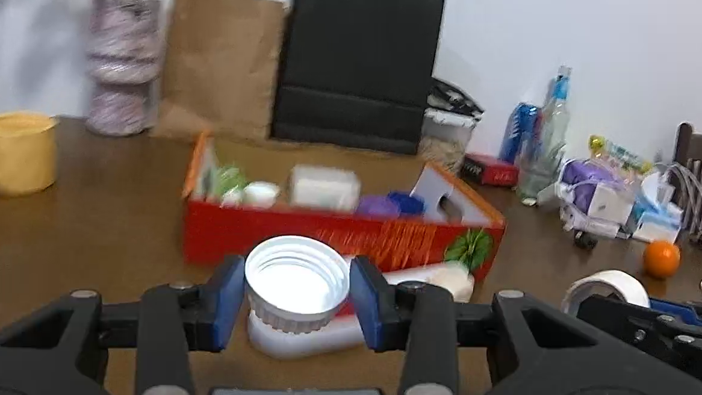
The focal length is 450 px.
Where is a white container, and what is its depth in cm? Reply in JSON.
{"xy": [324, 185], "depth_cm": 57.3}
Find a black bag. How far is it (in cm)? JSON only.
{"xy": [359, 67], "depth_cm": 72.6}
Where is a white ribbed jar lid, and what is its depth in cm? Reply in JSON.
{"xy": [297, 290], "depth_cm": 13.8}
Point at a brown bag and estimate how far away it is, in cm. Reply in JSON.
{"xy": [220, 67], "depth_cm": 75.2}
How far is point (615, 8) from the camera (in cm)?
81.8
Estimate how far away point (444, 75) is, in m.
0.85
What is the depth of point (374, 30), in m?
0.71
